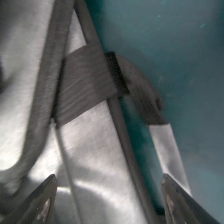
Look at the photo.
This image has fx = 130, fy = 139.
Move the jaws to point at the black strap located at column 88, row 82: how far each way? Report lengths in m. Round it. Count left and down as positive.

+0.01, -0.07

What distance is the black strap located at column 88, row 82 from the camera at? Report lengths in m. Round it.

0.08

